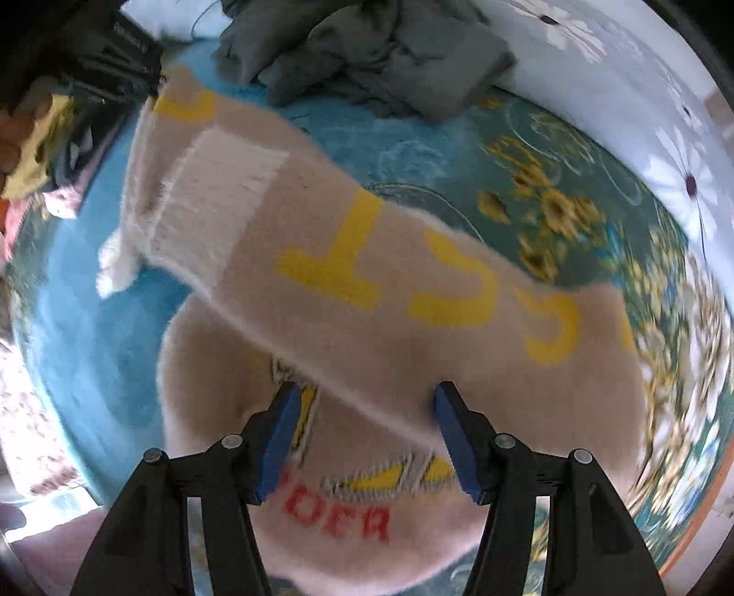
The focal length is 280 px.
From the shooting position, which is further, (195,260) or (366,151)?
(366,151)

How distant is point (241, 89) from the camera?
0.24 meters

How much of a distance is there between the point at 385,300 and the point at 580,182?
266mm

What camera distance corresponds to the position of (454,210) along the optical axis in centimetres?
21.5

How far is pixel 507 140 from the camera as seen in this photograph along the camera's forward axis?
21.5 centimetres

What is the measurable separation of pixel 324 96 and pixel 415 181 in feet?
0.48

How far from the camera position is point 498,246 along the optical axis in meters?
0.21

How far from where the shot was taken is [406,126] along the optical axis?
0.22 m

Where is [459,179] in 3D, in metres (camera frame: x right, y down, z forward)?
(0.080, -0.115, 0.216)

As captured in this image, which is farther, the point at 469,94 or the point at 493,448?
the point at 469,94

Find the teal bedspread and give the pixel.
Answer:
(573, 201)

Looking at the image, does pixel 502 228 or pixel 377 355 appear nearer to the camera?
pixel 377 355

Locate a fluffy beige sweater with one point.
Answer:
[348, 256]

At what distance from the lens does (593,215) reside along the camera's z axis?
206 mm

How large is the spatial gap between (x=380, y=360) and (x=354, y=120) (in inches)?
9.20

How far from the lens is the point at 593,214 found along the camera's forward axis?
0.21m

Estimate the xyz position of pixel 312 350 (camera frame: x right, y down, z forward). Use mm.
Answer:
(-22, 15, 112)

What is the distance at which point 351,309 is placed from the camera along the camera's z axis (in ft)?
0.39

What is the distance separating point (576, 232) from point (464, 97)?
16.4 cm
